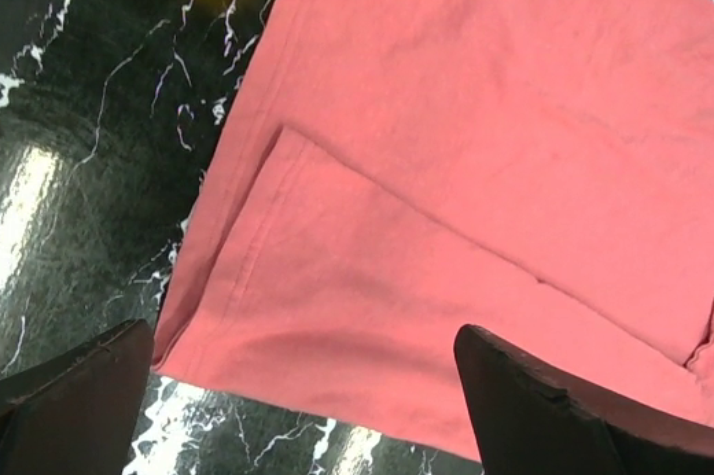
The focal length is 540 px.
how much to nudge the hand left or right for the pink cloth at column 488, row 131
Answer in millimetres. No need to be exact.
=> right by 110
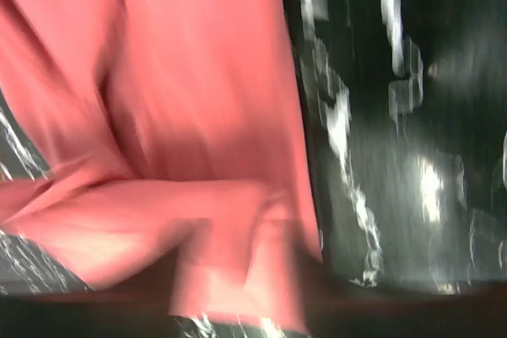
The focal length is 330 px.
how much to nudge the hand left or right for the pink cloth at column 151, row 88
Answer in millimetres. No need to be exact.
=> left by 58
